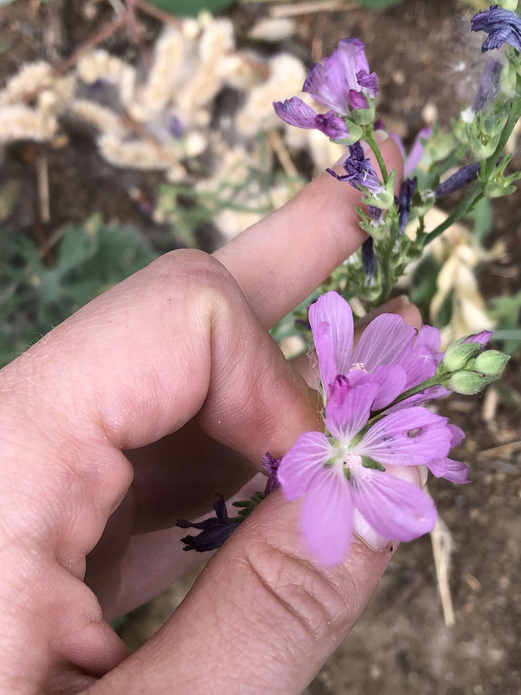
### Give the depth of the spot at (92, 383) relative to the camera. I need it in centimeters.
About 16.1 centimeters from the camera.

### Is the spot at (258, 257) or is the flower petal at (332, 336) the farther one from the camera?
The farther one is the spot at (258, 257).

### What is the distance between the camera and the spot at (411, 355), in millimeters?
Roughly 162 millimeters from the viewpoint.

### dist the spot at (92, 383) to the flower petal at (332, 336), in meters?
Around 0.043 meters, point to point.

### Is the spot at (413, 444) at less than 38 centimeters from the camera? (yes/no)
yes

